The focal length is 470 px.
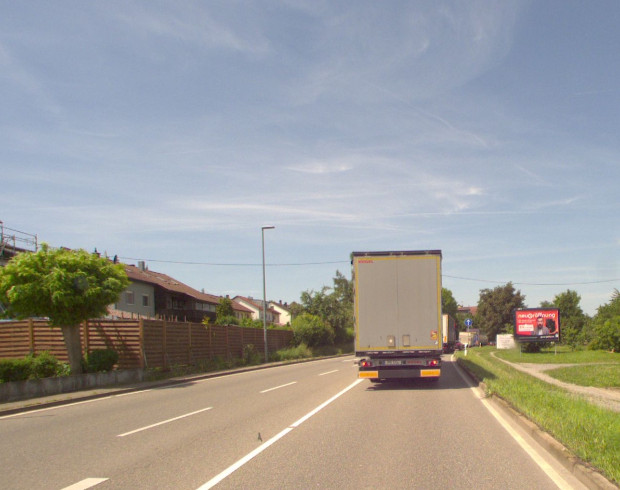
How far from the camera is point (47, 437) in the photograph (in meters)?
8.27

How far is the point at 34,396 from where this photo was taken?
13707mm

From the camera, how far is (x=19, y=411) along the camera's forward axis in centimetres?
1144

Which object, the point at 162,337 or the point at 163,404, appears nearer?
the point at 163,404

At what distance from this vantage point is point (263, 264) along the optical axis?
97.0 ft

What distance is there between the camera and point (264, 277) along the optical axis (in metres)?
29.5

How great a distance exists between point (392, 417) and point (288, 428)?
1940 mm

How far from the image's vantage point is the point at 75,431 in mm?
8721

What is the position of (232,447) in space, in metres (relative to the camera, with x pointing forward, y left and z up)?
(6.62, 1.07, -2.81)

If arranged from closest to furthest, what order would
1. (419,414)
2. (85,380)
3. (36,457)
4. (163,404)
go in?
(36,457) → (419,414) → (163,404) → (85,380)

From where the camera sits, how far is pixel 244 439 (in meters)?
7.16

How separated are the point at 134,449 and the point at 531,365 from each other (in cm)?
2620

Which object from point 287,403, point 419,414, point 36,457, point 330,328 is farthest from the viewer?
point 330,328

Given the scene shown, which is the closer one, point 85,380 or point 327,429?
point 327,429

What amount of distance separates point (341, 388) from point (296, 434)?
7.08m

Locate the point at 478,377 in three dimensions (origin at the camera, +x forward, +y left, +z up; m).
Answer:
(13.67, -5.31, -4.02)

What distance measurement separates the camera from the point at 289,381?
16665mm

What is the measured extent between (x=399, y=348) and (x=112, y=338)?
10.6 m

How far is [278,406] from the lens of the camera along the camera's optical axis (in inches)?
414

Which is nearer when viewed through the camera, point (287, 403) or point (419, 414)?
point (419, 414)

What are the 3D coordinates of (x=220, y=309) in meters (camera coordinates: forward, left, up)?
(75.00, 12.77, -9.79)

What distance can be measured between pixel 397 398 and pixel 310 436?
443 centimetres

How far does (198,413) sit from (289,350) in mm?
21957
